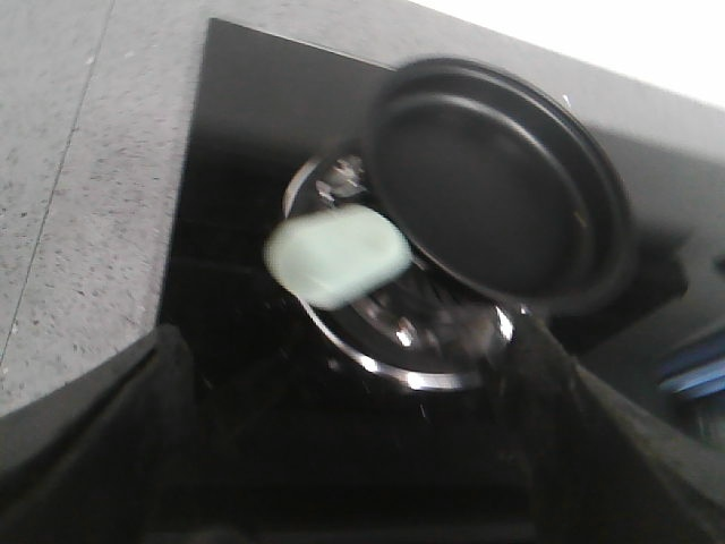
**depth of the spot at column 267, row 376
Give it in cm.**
28.0 cm

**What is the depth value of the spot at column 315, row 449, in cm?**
27.1 cm

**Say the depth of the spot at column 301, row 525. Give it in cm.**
25.2 cm

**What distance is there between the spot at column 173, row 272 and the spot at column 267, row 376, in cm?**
7.4 cm

